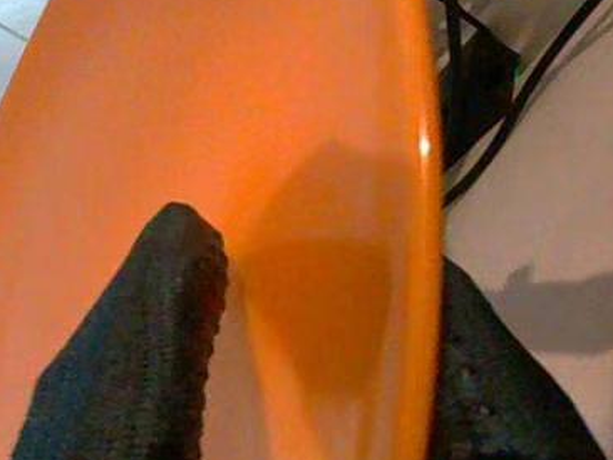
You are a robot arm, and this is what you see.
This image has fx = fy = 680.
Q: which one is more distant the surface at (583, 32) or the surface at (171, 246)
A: The surface at (583, 32)
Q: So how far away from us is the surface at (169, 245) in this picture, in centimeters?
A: 8.4 cm
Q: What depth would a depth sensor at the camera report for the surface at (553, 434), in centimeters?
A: 6.5 cm
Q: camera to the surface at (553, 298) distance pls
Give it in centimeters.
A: 24.9 cm
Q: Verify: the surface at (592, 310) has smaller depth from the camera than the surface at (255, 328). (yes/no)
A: No
